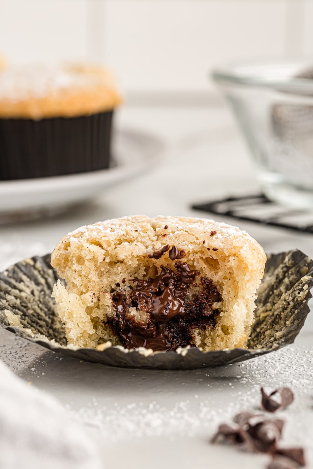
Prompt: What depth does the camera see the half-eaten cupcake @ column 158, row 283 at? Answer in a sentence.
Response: I'd say 313 mm.

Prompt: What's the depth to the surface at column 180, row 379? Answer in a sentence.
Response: The depth is 298 mm.

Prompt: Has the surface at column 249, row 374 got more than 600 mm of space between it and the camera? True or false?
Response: False.

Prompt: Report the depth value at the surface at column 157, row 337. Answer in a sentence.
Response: It's 310 mm away.

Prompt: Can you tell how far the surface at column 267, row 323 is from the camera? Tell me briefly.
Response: Maybe 324 mm.

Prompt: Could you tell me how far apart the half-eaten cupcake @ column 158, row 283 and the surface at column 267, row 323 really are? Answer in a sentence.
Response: I get 41 mm.

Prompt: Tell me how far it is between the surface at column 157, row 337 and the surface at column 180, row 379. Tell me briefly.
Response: About 18 mm apart.

